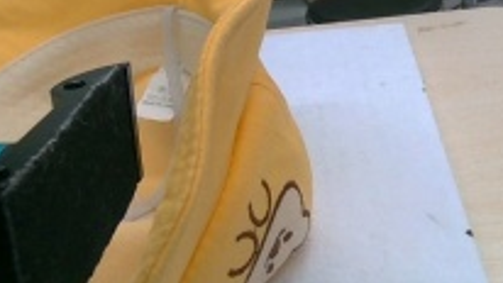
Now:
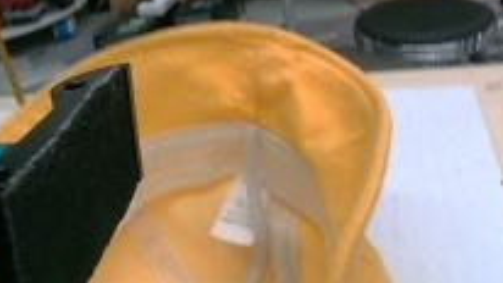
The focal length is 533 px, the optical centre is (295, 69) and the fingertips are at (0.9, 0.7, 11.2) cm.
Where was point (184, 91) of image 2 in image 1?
out of view
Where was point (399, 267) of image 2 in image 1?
[320, 153]
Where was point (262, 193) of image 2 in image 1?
[182, 79]
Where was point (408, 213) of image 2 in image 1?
[333, 115]
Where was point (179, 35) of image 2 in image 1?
out of view
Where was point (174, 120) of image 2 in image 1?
[96, 11]
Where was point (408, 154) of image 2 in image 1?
[338, 73]
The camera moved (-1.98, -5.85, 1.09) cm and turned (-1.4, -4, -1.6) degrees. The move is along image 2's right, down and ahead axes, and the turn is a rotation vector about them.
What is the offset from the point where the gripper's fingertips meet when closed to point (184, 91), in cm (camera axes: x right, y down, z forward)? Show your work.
Same point in image 1: out of view, so can't triangulate
Estimated depth ~ 23.3 cm
Right of the camera = (x - centre x) * depth / focal length = (184 - 295) * 23.3 / 533 = -4.9 cm
Down from the camera = (y - centre y) * depth / focal length = (91 - 69) * 23.3 / 533 = 1.0 cm
From the fingertips = (right, down, depth) - fingertips = (-4.9, 1.0, 23.3) - (0.9, 0.7, 11.2) = (-5.8, 0.3, 12.1) cm
Between the fingers? no
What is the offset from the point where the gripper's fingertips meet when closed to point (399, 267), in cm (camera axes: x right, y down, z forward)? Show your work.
Same point in image 1: (320, 153)
Lens distortion: small
Without the rotation = (320, 153) rotated by (1.4, 4, 1.6) degrees = (355, 141)
Shift in y = 141 - 267 = -126 px
Pixels from centre = 141 - 69 = 72 px
Depth = (focal length * move down - pixels from centre * move ahead) / shift = (533 * (-5.85) - 72 * 1.09) / (-126) = (-3118.05 - 78.48) / (-126) = -3196.53 / (-126) = 25.4 cm
Right of the camera = (x - centre x) * depth / focal length = (399 - 295) * 25.4 / 533 = 5.0 cm
Down from the camera = (y - centre y) * depth / focal length = (267 - 69) * 25.4 / 533 = 9.4 cm
From the fingertips = (right, down, depth) - fingertips = (5.0, 9.4, 25.4) - (0.9, 0.7, 11.2) = (4.1, 8.7, 14.2) cm
Between the fingers? no
